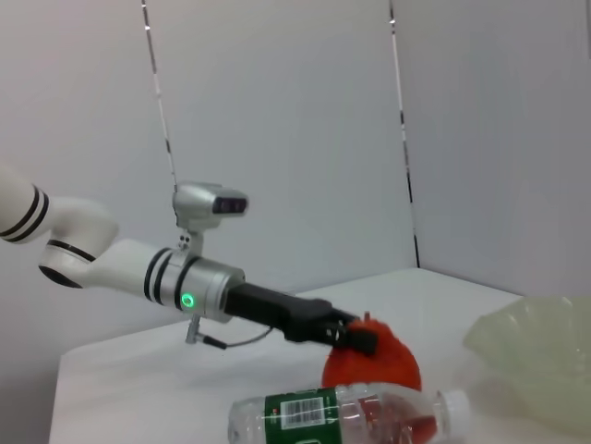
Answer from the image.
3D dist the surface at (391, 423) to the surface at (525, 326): 21.6 cm
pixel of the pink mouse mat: Not in the image
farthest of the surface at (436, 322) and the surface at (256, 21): The surface at (256, 21)
